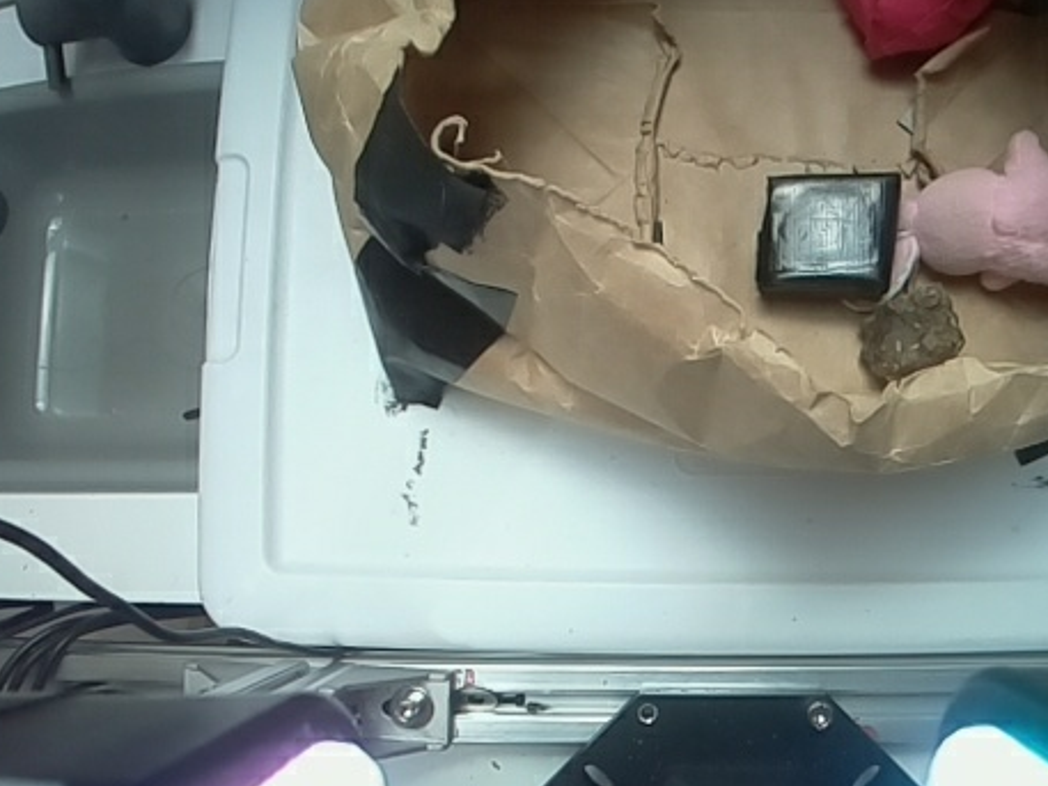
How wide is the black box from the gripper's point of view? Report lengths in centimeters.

4.8 cm wide.

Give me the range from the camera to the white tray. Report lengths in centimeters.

Maybe 29.2 cm.

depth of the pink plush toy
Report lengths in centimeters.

Roughly 25.2 cm from the viewpoint.

